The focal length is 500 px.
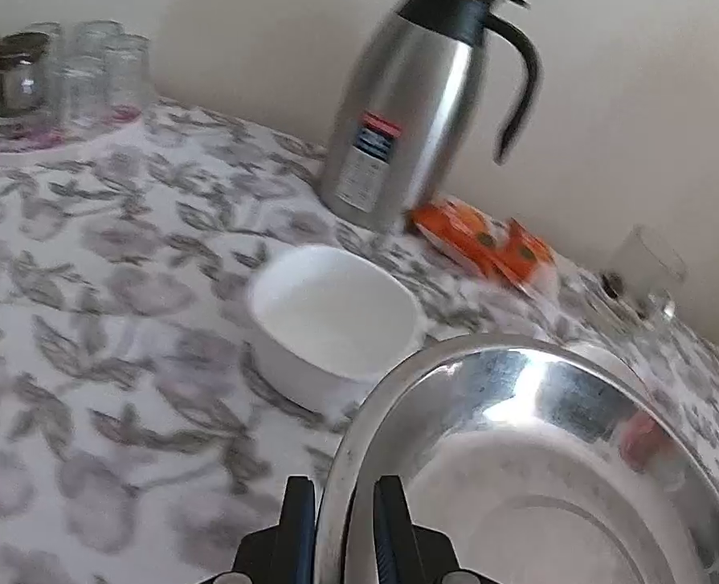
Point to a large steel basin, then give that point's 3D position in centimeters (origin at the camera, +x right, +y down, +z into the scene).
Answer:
(548,536), at (8.3, 10.1, 18.2)

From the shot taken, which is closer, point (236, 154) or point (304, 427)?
point (304, 427)

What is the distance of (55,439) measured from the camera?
252mm

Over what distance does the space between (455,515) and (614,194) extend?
0.555 metres

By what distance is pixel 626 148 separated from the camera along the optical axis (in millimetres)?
545

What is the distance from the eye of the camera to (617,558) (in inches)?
7.36

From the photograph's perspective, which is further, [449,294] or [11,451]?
[449,294]

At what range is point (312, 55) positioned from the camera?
1.855 feet

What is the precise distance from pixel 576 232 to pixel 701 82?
279 mm

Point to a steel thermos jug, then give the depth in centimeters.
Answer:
[411,102], 42.8 centimeters

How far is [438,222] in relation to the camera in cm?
49.3

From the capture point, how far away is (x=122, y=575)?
21.1 cm

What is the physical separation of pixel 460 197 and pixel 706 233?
36.3cm

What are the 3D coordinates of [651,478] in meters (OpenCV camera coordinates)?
(0.154, 0.090, 0.211)

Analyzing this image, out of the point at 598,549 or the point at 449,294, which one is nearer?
the point at 598,549

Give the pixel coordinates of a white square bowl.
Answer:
(332,323)

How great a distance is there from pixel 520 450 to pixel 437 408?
0.178 feet

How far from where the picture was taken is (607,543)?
0.191 m

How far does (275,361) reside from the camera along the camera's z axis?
301 mm

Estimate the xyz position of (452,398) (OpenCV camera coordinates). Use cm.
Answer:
(3.6, 4.0, 18.3)
